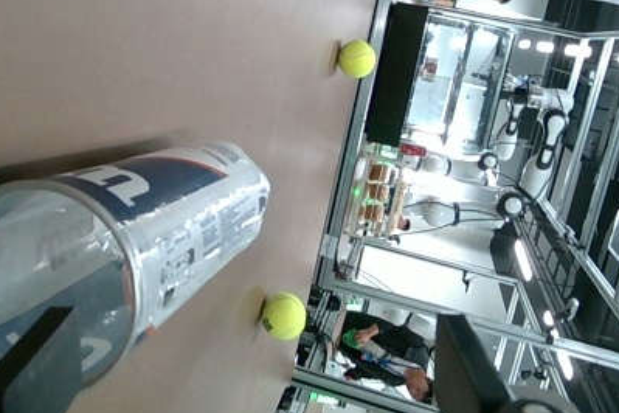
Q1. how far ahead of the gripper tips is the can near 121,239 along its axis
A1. 45 millimeters.

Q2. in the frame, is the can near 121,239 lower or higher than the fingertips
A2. Higher.

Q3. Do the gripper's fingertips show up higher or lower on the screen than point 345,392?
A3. Higher.

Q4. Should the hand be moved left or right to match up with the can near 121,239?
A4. Left.

